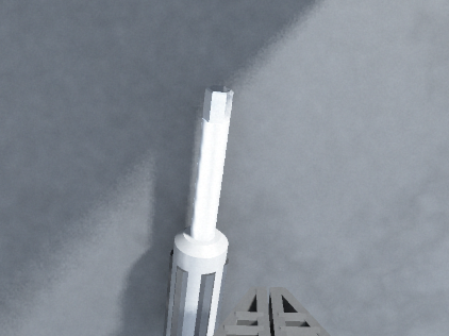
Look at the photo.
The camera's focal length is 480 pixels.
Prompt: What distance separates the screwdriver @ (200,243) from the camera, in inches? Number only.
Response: 6

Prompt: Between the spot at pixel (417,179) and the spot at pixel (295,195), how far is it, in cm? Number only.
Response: 5

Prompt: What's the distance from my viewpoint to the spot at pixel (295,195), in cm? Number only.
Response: 18

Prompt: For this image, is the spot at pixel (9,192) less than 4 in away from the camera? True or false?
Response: false

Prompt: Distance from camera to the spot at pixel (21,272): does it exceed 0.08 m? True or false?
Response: true

